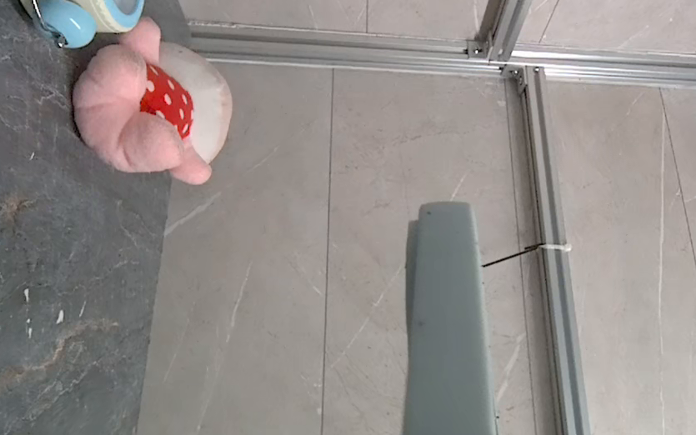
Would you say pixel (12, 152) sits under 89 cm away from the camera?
Yes.

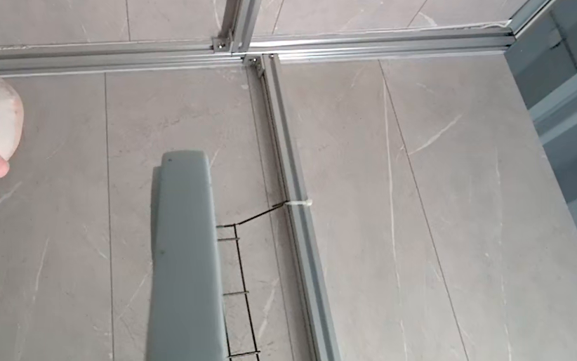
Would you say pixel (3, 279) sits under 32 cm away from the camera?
No.

